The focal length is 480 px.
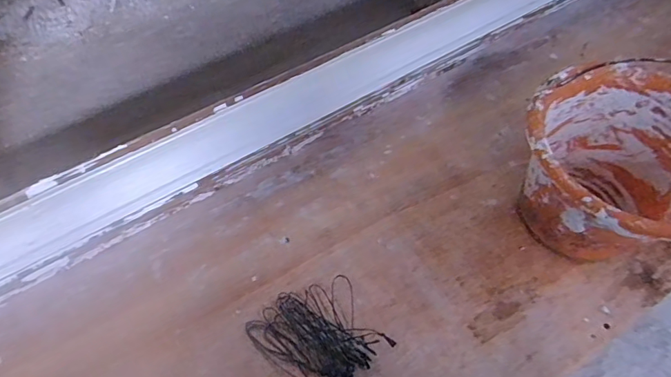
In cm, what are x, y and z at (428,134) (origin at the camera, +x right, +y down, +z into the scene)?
(14.6, -8.4, 79.2)

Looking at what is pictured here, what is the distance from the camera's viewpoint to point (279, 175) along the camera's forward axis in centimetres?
71.4

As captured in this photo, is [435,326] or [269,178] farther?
[269,178]

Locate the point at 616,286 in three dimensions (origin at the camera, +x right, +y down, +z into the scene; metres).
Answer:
(0.370, 0.133, 0.659)

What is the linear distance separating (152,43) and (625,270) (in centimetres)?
197.8

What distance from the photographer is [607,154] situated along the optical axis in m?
0.723

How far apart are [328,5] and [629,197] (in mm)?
1887

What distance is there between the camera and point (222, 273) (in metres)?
0.612

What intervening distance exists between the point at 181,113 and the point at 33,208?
47.96 inches

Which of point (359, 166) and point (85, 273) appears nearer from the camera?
point (85, 273)

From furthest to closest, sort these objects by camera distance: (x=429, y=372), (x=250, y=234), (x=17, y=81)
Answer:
(x=17, y=81) > (x=250, y=234) > (x=429, y=372)

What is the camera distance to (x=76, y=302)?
1.839 ft

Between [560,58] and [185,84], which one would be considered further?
[185,84]

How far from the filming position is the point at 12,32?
6.454 ft

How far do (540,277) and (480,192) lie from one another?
14.6 cm

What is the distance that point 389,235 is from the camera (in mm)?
673

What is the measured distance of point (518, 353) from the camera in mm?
592

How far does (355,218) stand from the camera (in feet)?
2.247

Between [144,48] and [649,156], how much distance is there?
1.929 metres

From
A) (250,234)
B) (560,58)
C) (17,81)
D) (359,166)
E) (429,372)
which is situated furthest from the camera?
(17,81)

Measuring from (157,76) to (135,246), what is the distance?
1483mm

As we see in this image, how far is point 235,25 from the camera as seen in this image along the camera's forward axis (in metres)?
2.096

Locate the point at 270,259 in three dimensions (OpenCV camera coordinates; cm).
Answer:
(-8.8, 9.7, 63.8)
